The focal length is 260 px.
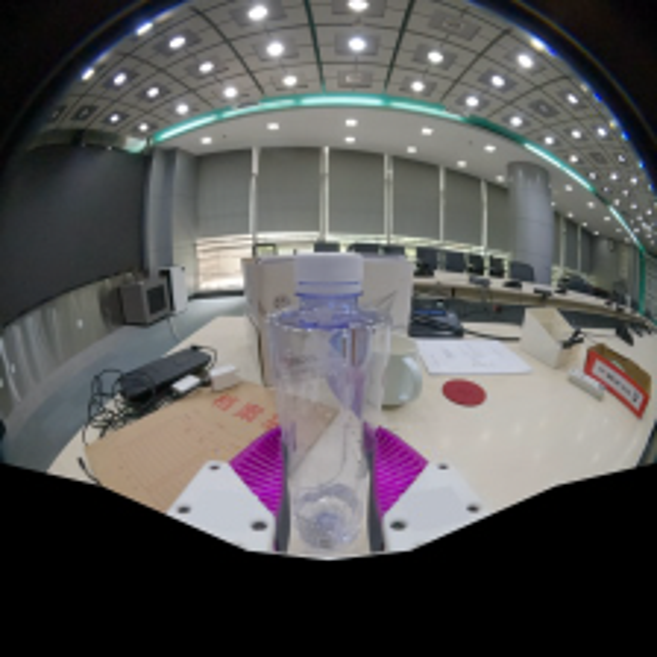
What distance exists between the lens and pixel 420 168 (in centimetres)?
466.1

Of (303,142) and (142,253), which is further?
(303,142)

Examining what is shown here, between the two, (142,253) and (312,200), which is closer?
(142,253)

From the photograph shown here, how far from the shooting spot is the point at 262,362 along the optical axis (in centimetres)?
42.5

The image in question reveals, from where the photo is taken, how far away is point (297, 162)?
4308 millimetres

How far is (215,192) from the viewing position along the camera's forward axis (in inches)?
166.26

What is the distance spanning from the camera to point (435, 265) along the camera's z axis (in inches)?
195.72

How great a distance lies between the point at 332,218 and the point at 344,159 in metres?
1.331

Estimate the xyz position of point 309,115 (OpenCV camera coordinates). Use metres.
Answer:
(-0.306, -3.123, 2.790)

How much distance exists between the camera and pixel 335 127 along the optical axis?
3238mm

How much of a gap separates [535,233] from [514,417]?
15.375 feet

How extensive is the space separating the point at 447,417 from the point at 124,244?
439.8 centimetres

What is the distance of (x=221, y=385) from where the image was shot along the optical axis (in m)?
0.414

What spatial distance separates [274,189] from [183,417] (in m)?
5.070

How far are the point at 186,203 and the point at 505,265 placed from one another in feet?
24.367

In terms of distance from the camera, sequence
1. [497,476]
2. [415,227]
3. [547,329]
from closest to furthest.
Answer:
[497,476]
[547,329]
[415,227]

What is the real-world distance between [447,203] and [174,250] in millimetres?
5756

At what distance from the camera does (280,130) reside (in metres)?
3.273

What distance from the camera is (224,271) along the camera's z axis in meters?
4.793

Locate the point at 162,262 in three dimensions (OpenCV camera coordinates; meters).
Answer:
(-2.902, -1.121, 3.647)

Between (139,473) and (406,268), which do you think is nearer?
(139,473)

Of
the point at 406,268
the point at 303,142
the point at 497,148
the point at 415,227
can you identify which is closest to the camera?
the point at 406,268

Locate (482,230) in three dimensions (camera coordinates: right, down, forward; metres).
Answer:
(3.834, -2.438, 5.272)
